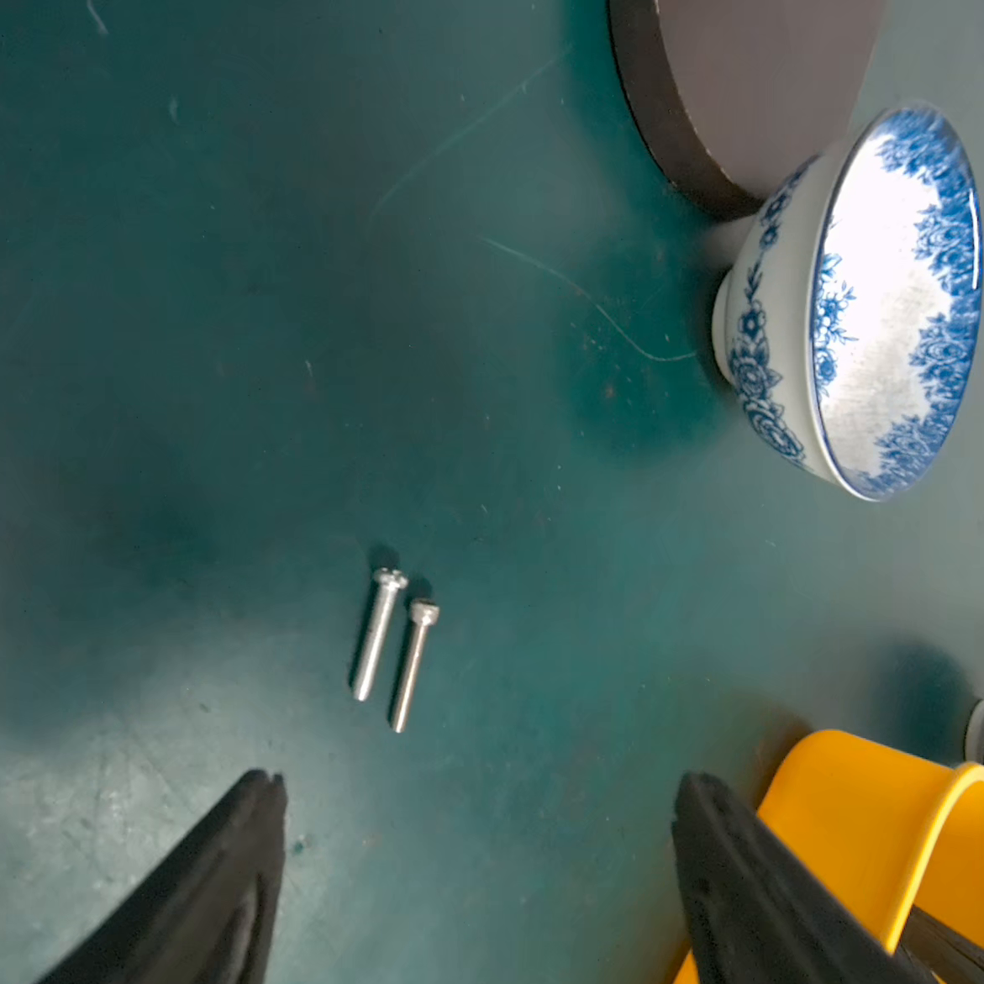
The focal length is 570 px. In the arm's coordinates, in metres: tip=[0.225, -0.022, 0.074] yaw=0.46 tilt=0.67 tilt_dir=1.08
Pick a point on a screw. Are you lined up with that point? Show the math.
Screw: pixel (386, 579)
Spot straight below the gripper: (354, 676)
Gap right in the picture ~ 0.008 m
Gap up in the picture ~ 0.023 m
Picture right, in the arm's axes = (cos(yaw), sin(yaw)) = (cos(0.46), sin(0.46)) = (0.896, 0.444)
Picture up, in the arm's axes = (-sin(yaw), cos(yaw)) = (-0.444, 0.896)
Move = gap right * picture right + gap up * picture up = 0.008 * (0.896, 0.444) + 0.023 * (-0.444, 0.896) = (-0.003, 0.024) m
Goal = tip + move = (0.225, -0.022) + (-0.003, 0.024) = (0.222, 0.002) m
Length of the move = sqrt((-0.003)**2 + 0.024**2) = 0.024 m
Lined up (within 0.02 m)? 0.024 >= 0.02, so no
